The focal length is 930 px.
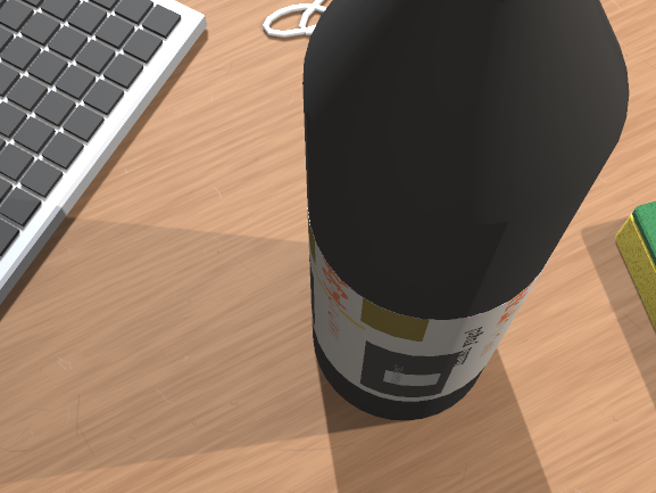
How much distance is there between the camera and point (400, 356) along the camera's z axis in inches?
13.92

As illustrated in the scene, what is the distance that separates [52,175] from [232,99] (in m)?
0.108

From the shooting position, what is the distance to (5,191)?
0.481m

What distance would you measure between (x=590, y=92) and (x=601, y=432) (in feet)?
0.869

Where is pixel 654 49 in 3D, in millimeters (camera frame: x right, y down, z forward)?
(184, -111, 535)

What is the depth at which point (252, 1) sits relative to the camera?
21.57 inches

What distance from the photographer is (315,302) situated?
0.384m

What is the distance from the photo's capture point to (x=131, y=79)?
0.507 m

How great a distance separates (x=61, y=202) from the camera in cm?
48.3

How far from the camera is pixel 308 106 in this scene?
250mm

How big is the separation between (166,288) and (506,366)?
176mm

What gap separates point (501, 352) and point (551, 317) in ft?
0.106

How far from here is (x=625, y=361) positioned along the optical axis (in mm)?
464

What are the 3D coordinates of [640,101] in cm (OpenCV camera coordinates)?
(17.3, -8.0, 52.2)

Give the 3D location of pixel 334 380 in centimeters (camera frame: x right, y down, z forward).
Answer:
(0.3, 6.4, 44.2)

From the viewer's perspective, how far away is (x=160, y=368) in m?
0.462
